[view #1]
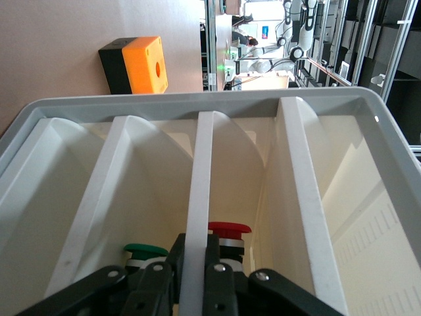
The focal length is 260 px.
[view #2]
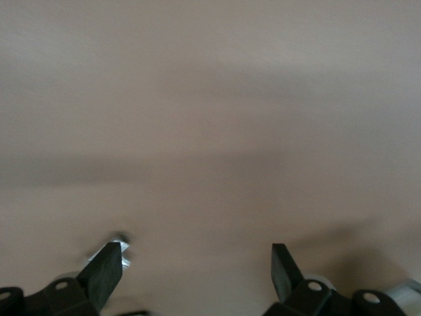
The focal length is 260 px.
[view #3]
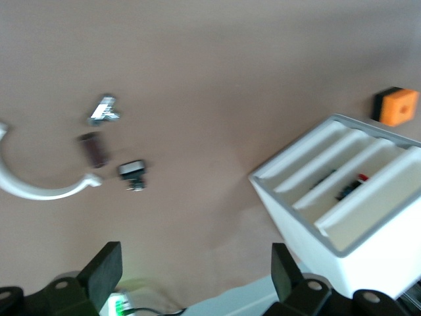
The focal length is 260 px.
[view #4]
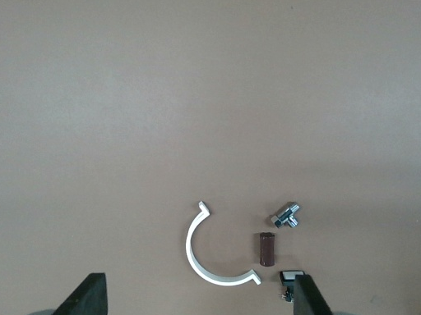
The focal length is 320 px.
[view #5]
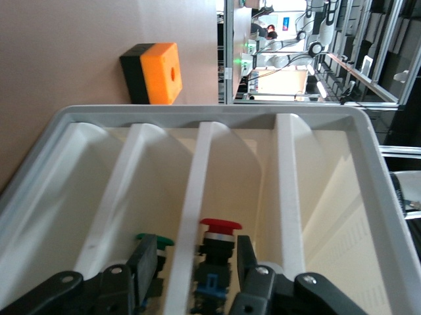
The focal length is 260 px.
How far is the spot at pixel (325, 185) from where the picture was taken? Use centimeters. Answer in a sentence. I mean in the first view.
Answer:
The spot at pixel (325, 185) appears at a camera distance of 25.8 cm.
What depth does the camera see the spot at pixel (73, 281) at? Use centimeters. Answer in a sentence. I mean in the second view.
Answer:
Looking through the camera, the spot at pixel (73, 281) is about 10.7 cm away.
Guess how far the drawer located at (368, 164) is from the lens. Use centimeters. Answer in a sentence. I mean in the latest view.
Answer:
The camera is separated from the drawer located at (368, 164) by 19.3 cm.
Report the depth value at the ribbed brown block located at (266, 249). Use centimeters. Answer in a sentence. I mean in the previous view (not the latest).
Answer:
The ribbed brown block located at (266, 249) sits 60.9 cm from the camera.
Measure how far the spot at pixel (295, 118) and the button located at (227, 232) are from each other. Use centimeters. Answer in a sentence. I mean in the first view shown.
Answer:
distance from the spot at pixel (295, 118) to the button located at (227, 232) is roughly 9.9 cm
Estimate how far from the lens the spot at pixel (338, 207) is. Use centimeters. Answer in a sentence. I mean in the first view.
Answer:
The spot at pixel (338, 207) is at a depth of 23.7 cm.
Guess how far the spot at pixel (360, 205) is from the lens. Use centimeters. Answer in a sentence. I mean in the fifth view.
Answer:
The distance between the camera and the spot at pixel (360, 205) comes out to 19.9 cm.
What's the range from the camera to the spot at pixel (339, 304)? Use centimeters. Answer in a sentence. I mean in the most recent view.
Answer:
The distance from the camera to the spot at pixel (339, 304) is 9.2 cm.
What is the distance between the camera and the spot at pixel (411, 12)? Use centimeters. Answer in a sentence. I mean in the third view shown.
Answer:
The spot at pixel (411, 12) appears at a camera distance of 60.9 cm.
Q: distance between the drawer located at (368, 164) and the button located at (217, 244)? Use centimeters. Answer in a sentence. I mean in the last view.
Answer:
Measured point to point, the drawer located at (368, 164) and the button located at (217, 244) are 13.8 cm apart.
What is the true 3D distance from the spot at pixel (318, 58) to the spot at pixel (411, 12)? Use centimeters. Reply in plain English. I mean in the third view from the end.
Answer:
Straight-line distance, the spot at pixel (318, 58) to the spot at pixel (411, 12): 26.8 cm.
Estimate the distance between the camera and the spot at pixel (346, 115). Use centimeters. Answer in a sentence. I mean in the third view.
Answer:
From where the picture was taken, the spot at pixel (346, 115) is about 69.0 cm away.
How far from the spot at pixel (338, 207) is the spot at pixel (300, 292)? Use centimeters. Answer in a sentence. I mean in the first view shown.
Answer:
A string stretched from the spot at pixel (300, 292) to the spot at pixel (338, 207) would measure 16.2 cm.
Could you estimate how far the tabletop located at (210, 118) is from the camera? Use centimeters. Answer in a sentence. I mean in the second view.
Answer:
The distance from the camera to the tabletop located at (210, 118) is 29.9 cm.
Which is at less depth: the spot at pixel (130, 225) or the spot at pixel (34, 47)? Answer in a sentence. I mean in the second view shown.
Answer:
When the spot at pixel (130, 225) and the spot at pixel (34, 47) are compared by distance to the camera, the closer is the spot at pixel (34, 47).
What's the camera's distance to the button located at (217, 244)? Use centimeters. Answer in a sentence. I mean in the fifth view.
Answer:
From the lens, the button located at (217, 244) is about 22.4 cm away.
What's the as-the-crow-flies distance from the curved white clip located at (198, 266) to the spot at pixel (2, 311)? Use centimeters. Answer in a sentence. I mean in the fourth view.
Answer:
Measured in 3D, the distance from the curved white clip located at (198, 266) to the spot at pixel (2, 311) is 42.1 cm.
